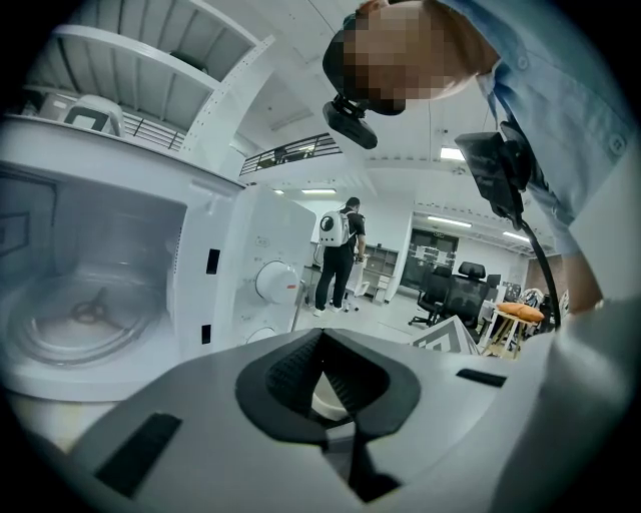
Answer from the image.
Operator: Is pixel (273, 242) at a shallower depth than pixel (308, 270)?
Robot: Yes.
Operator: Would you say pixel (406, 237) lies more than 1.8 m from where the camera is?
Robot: Yes.
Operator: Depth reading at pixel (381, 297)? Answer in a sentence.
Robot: Pixel (381, 297) is at a depth of 3.1 m.
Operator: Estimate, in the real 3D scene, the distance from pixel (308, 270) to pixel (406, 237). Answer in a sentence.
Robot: Going straight from pixel (308, 270) to pixel (406, 237) covers 2.5 m.
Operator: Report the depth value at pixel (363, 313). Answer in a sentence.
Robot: The scene depth at pixel (363, 313) is 2.5 m.
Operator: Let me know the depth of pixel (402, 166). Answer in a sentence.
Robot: Pixel (402, 166) lies at roughly 2.3 m from the camera.
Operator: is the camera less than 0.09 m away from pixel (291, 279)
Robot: No.
